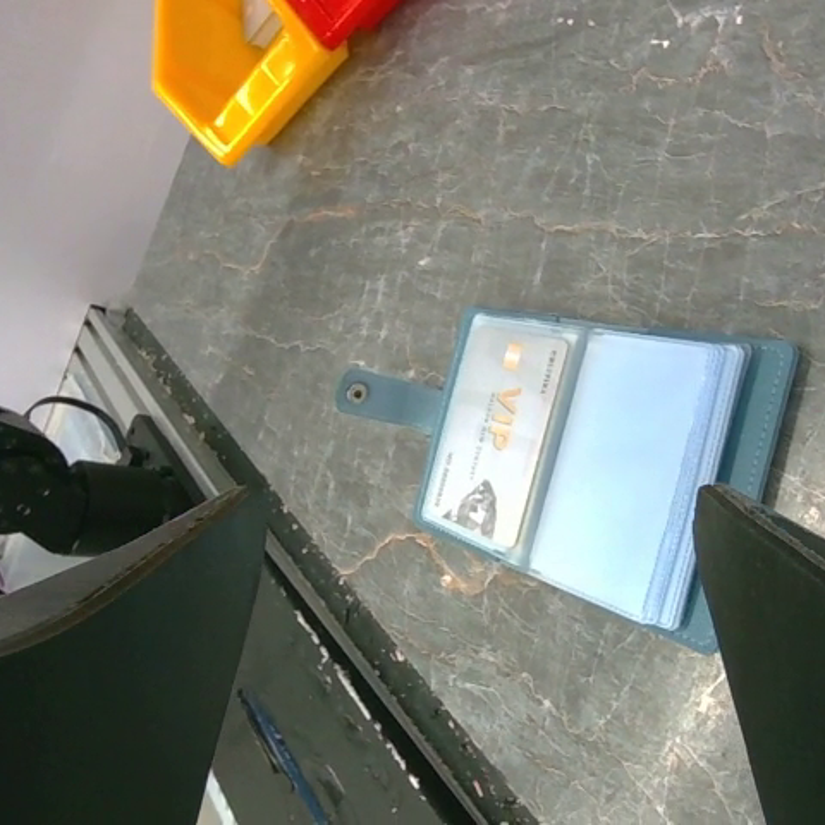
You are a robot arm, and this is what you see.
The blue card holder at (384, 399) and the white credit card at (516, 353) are 74 mm apart.
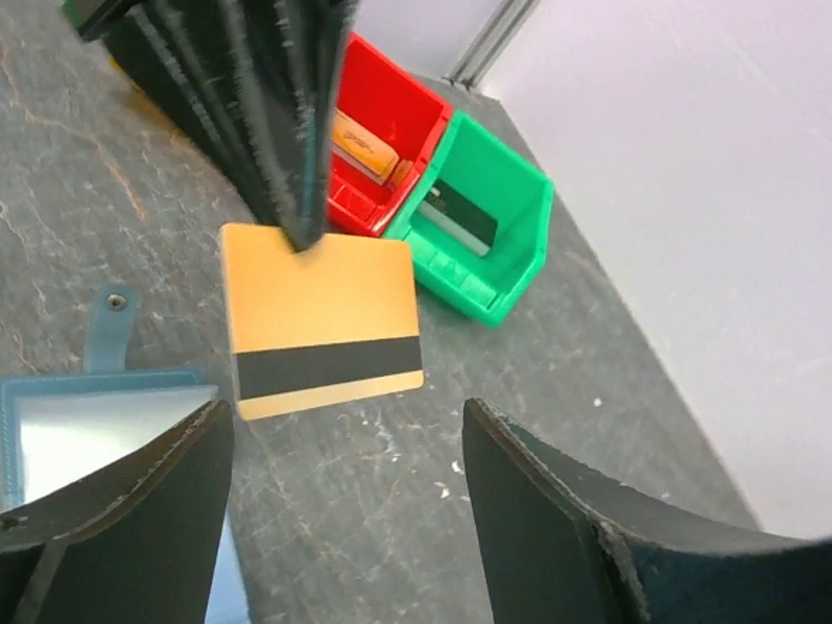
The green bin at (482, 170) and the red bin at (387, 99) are 113 mm apart.
